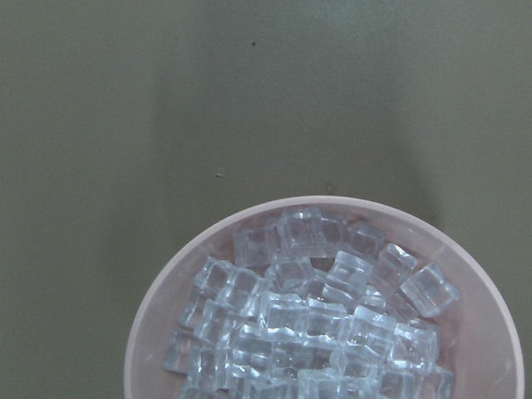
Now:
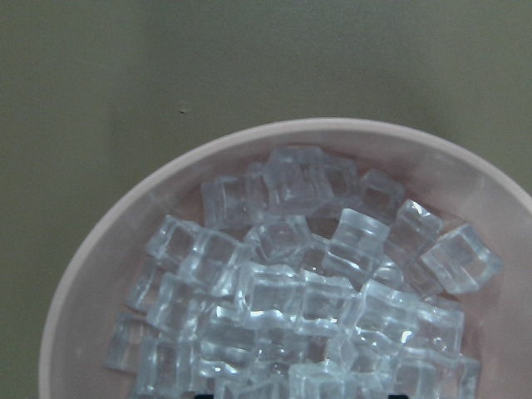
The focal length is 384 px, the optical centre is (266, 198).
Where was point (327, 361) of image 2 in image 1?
[329, 368]
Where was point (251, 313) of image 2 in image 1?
[268, 330]
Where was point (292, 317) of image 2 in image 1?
[300, 333]
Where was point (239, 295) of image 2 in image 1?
[261, 316]
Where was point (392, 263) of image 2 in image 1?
[378, 293]
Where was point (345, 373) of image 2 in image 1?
[341, 377]
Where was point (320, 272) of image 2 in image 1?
[321, 299]
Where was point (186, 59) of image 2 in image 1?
[221, 137]
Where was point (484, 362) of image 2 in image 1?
[457, 373]
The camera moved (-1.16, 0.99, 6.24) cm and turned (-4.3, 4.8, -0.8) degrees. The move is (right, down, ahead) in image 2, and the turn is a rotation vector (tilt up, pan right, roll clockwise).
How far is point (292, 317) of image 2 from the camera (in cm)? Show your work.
Same point in image 1: (300, 333)
Lens distortion: small
Corrected for the turn = (300, 333) rotated by (4.3, -4.8, 0.8) degrees = (266, 301)
Disparity in x = 266 − 292 = -26 px
Pixels from centre = 266 − 266 = 0 px
Depth = (focal length × move right − pixels from centre × move ahead) ÷ disparity = (384 × (-1.16) − 0 × 6.24) ÷ (-26) = (-445.44 − 0) ÷ (-26) = -445.44 ÷ (-26) = 17.1 cm
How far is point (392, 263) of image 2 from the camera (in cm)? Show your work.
Same point in image 1: (378, 293)
Lens distortion: small
Corrected for the turn = (378, 293) rotated by (4.3, -4.8, 0.8) degrees = (341, 263)
Disparity in x = 341 − 392 = -51 px
Pixels from centre = 341 − 266 = 75 px
Depth = (focal length × move right − pixels from centre × move ahead) ÷ disparity = (384 × (-1.16) − 75 × 6.24) ÷ (-51) = (-445.44 − 468) ÷ (-51) = -913.44 ÷ (-51) = 17.9 cm
